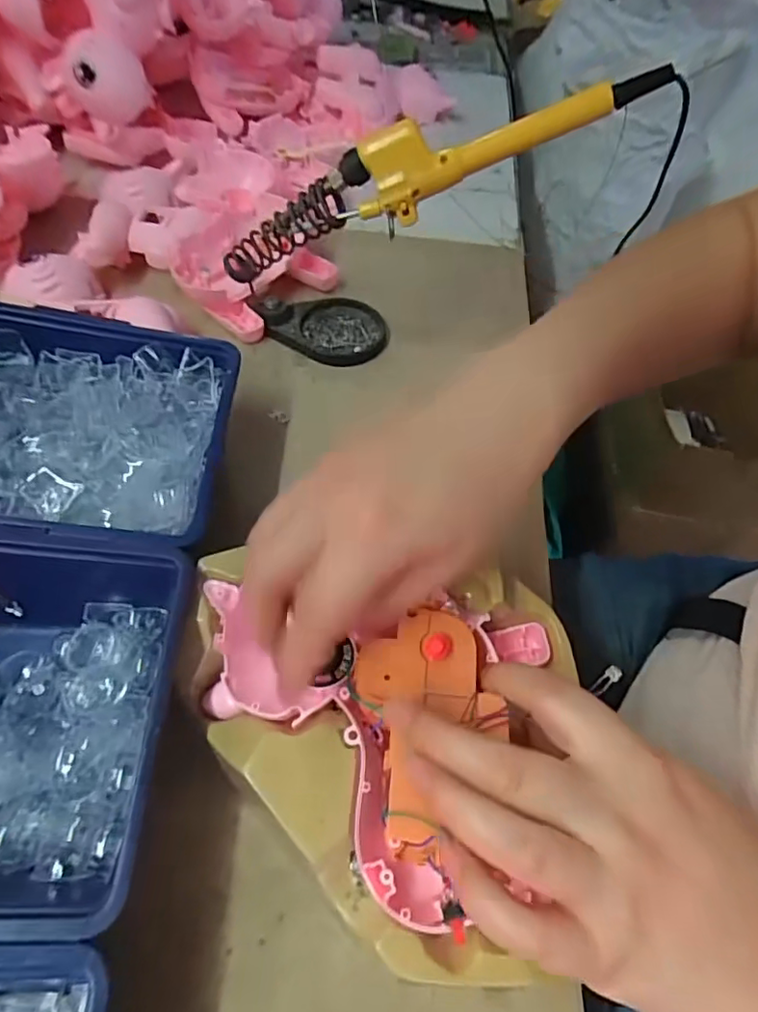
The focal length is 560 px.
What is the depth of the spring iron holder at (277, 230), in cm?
36.8
